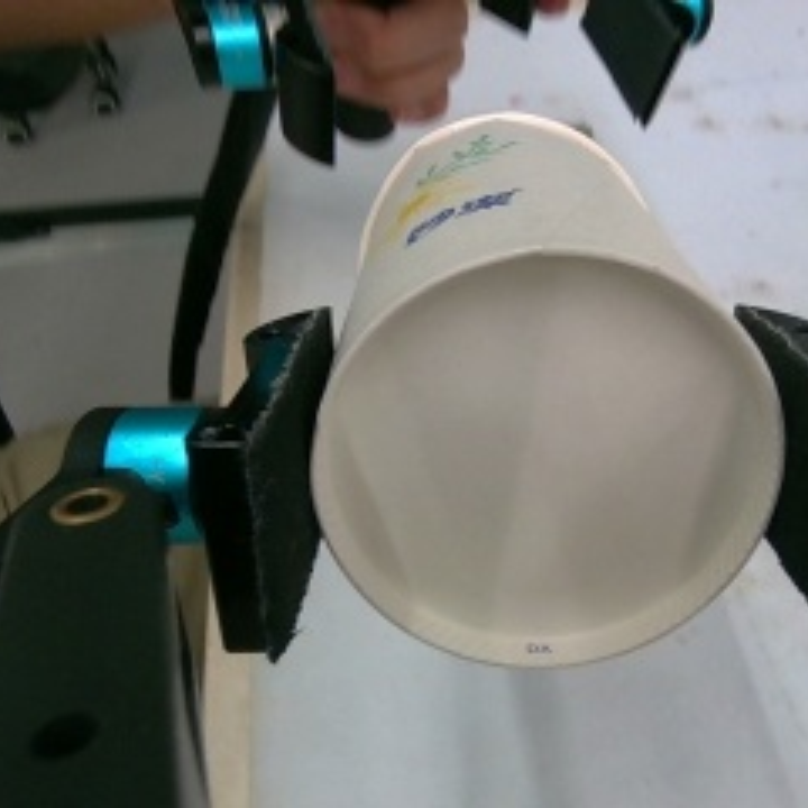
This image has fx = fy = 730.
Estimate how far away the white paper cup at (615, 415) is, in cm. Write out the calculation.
Physical size: about 4.9 cm
Opposite edges: (340, 347), (781, 457)
Size in pixels = sqrt((781 - 340)^2 + (457 - 347)^2) = 455 px
Distance from the camera = focal length * physical size / size in pixels = 730 * 4.9 / 455 = 7.9 cm
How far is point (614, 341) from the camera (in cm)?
7.4
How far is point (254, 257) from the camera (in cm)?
33.2
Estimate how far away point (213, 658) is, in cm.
20.5
